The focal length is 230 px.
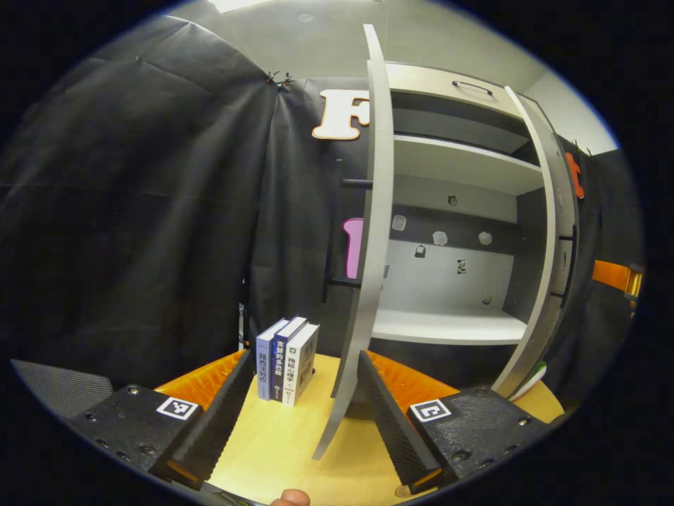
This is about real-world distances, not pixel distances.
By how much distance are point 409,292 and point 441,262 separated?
14.0cm

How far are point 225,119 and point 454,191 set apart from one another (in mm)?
730

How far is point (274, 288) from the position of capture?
76.4cm

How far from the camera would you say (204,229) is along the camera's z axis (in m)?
0.517

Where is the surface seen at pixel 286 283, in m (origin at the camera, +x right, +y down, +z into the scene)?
(-0.179, 0.125, 0.784)

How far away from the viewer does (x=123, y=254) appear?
310mm

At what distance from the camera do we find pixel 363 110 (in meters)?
0.669

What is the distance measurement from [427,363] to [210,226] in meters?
0.767

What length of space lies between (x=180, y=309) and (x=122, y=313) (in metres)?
0.168

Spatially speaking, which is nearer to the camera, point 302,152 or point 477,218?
point 477,218

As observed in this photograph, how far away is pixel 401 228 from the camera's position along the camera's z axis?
0.641 m

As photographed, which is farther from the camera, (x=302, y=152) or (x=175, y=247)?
(x=302, y=152)

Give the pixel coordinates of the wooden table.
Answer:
[282,456]

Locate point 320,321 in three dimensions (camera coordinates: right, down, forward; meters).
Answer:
(-0.056, 0.284, 0.785)

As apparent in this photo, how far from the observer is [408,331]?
1.313 feet

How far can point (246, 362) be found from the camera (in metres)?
0.119

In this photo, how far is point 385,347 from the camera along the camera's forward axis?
2.090ft

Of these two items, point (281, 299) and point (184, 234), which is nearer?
point (184, 234)
